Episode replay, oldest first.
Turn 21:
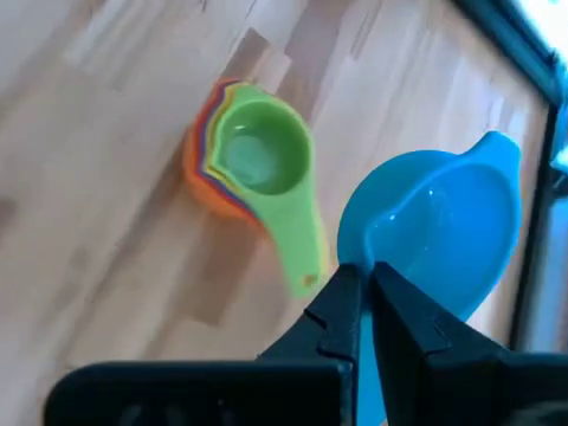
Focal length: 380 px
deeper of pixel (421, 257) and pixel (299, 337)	Pixel (421, 257).
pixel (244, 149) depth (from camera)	25.8 centimeters.
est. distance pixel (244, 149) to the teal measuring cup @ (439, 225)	15.0 centimeters.
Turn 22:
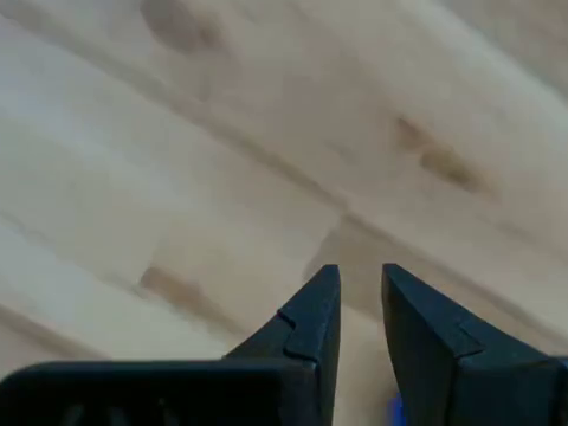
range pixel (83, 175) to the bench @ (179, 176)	4.2 centimeters.
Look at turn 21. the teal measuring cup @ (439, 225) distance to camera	14.3 centimeters.
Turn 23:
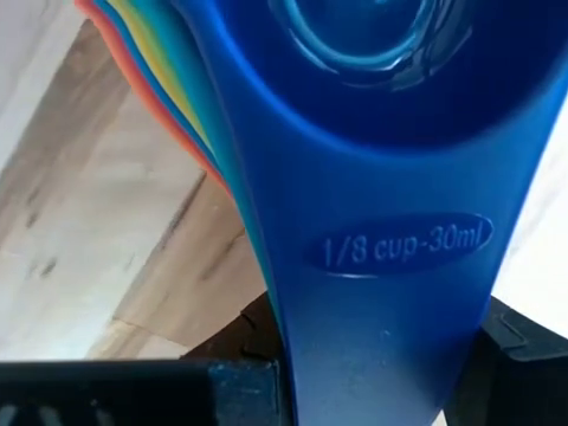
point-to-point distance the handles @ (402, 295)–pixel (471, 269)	1.2 centimeters.
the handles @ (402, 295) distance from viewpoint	6.0 centimeters.
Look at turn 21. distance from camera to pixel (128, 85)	28.1 centimeters.
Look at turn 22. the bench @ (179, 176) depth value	17.7 centimeters.
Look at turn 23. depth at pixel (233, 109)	4.7 centimeters.
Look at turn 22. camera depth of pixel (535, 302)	18.0 centimeters.
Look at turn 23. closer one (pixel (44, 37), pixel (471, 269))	Pixel (471, 269).
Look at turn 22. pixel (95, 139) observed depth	17.5 centimeters.
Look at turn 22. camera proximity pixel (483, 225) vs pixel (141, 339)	Pixel (483, 225).
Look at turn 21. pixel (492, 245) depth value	14.4 centimeters.
